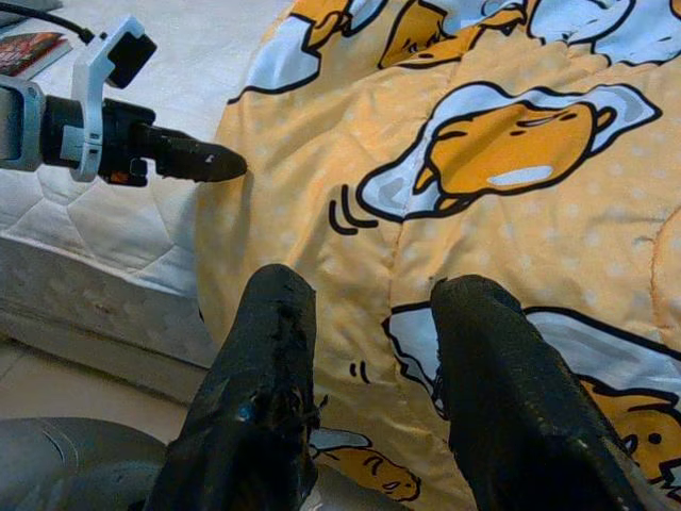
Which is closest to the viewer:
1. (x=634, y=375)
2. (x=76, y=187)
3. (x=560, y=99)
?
(x=634, y=375)

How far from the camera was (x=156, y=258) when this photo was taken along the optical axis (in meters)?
0.468

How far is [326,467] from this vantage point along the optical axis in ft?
2.586

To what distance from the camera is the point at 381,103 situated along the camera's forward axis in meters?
0.419

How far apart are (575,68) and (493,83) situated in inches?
3.45

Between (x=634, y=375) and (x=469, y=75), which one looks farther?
(x=469, y=75)

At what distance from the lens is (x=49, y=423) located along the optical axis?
362mm

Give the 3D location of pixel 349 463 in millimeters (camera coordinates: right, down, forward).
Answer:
(12, 275, 567)

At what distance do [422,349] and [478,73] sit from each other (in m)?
0.281

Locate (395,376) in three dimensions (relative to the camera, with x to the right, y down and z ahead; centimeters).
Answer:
(4.9, 10.9, 38.4)

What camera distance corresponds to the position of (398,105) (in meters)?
0.413

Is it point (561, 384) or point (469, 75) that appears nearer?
point (561, 384)

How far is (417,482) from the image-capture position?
1.746ft

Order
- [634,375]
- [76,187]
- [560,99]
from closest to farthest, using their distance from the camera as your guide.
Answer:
[634,375] < [560,99] < [76,187]

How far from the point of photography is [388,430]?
0.442 metres

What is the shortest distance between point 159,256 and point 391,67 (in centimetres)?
32.0

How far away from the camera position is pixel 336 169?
37.1cm

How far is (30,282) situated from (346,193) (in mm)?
577

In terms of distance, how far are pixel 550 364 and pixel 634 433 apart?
0.331m

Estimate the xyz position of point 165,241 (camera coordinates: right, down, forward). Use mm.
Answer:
(-185, -13, 457)

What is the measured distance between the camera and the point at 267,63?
1.322 feet

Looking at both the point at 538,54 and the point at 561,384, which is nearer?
the point at 561,384

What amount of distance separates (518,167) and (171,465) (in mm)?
346
